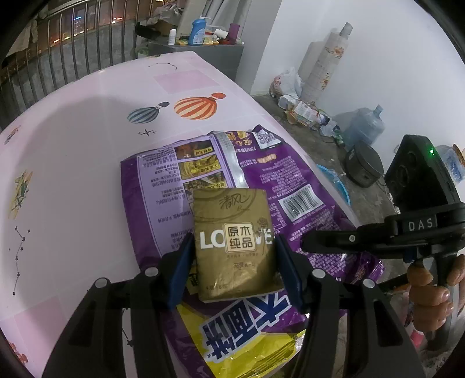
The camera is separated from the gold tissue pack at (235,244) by 10 cm.
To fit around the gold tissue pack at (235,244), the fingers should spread 5 cm.
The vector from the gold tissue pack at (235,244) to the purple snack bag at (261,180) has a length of 7 cm.
